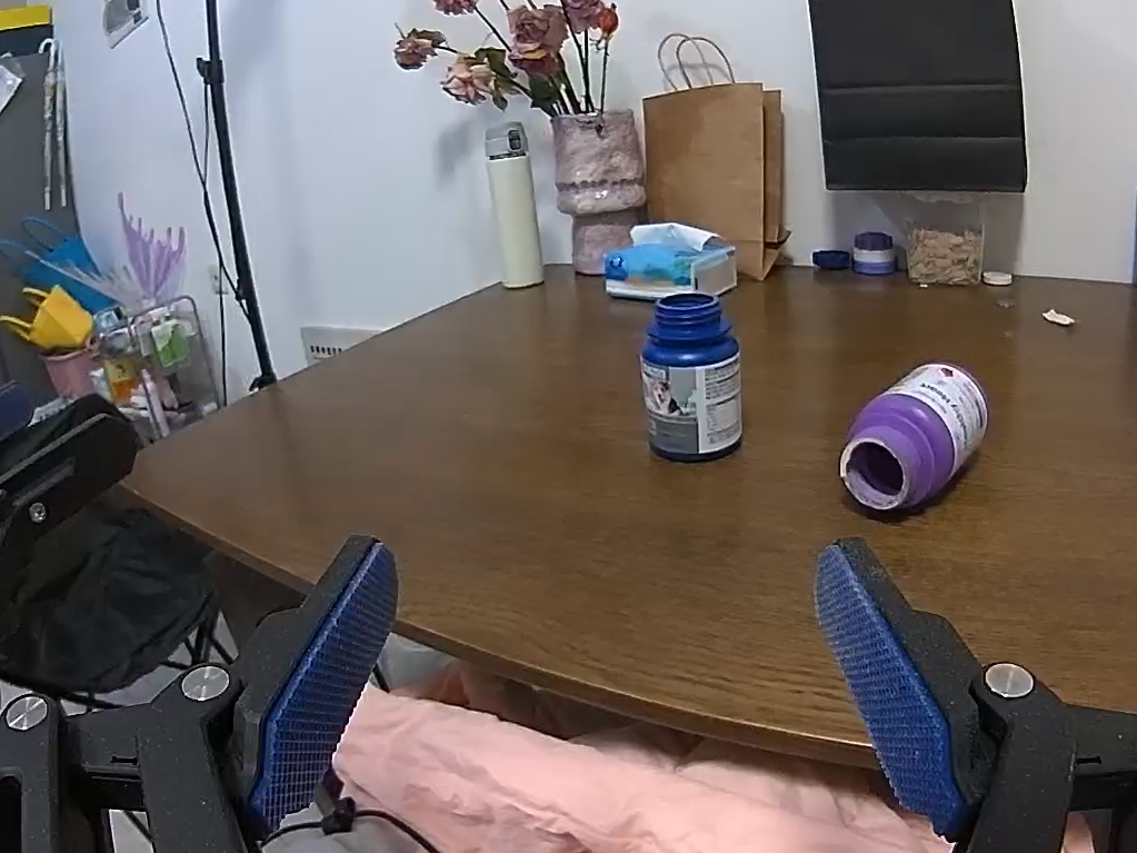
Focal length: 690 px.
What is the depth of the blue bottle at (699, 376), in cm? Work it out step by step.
Physical size ≈ 6.2 cm
Edge pixels: (641, 378), (740, 375)
Apparent size = sqrt((740 - 641)^2 + (378 - 375)^2) = 99 px
Distance from the camera = focal length * physical size / apparent size = 690 * 6.2 / 99 = 43.2 cm
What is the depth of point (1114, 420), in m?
0.397
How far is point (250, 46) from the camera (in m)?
1.354
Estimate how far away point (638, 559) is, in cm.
34.2
